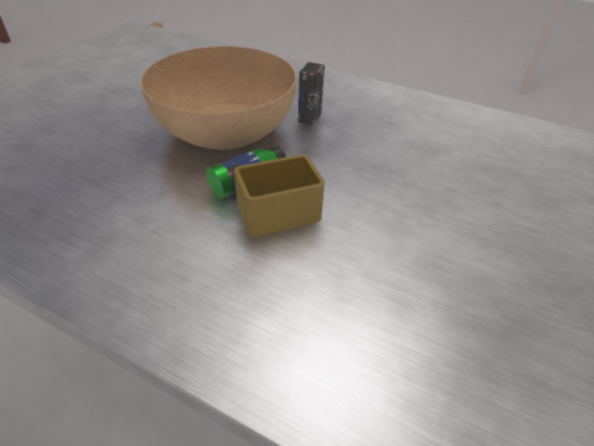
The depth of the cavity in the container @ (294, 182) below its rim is 5.2 centimetres.
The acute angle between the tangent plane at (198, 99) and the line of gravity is 46°.
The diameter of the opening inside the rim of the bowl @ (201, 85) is 22.5 centimetres.
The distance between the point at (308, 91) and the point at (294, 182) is 19.0 centimetres.
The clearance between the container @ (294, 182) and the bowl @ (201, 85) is 7.7 centimetres.
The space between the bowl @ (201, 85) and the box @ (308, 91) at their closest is 0.7 centimetres.
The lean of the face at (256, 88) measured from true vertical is 38°.
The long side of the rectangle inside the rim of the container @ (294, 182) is 8.7 centimetres.
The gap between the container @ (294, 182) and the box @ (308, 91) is 17.3 centimetres.
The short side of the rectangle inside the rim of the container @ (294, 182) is 5.8 centimetres.
